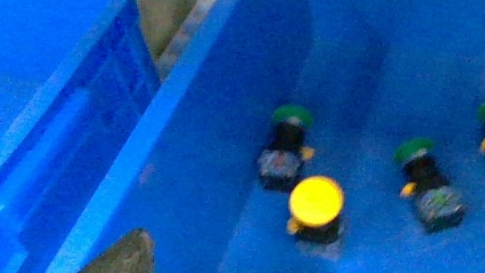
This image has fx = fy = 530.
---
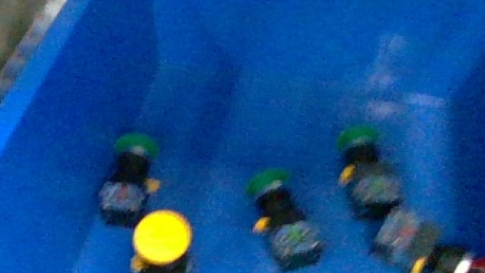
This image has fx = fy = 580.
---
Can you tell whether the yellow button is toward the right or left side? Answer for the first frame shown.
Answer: right
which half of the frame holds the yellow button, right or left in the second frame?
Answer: left
